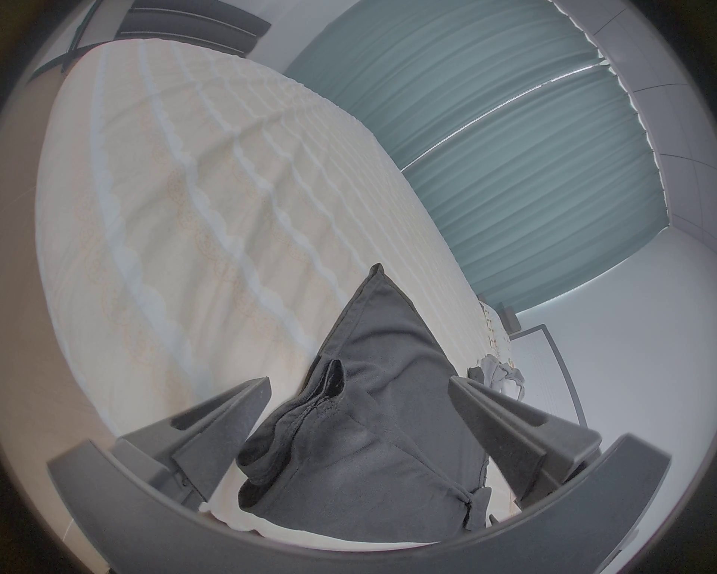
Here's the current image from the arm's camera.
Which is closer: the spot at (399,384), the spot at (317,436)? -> The spot at (317,436)
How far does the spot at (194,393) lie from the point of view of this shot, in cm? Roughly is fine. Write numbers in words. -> Eight centimetres
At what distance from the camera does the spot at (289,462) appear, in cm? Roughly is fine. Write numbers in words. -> Nine centimetres
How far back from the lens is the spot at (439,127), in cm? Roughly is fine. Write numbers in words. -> One hundred fifteen centimetres
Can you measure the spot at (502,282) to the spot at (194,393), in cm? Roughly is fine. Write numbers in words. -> Two hundred six centimetres
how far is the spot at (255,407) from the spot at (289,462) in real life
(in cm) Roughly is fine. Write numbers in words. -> Five centimetres
